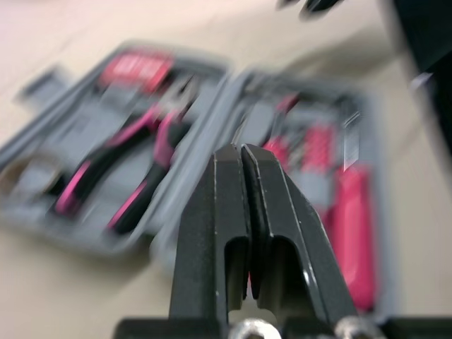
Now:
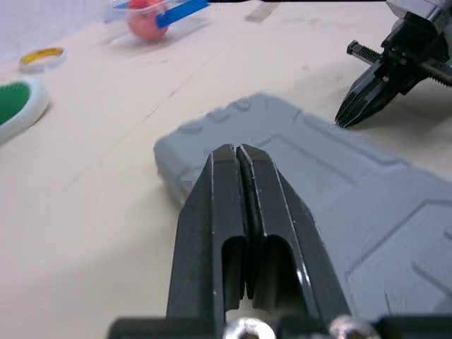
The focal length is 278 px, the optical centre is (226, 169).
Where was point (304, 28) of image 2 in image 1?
out of view
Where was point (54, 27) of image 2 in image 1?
out of view
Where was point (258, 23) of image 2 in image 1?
out of view
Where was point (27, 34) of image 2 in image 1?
out of view
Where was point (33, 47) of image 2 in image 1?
out of view
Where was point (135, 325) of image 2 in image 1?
on the gripper
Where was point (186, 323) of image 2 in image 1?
on the gripper
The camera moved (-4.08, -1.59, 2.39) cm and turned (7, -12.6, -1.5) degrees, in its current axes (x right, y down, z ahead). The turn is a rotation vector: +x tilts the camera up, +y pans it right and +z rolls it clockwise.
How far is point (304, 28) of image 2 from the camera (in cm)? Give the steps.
Match in image 1: out of view, so can't triangulate
Depth by eye ≈ 47.5 cm
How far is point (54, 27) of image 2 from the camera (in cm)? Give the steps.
Match in image 1: out of view, so can't triangulate
Depth by eye ≈ 54.5 cm
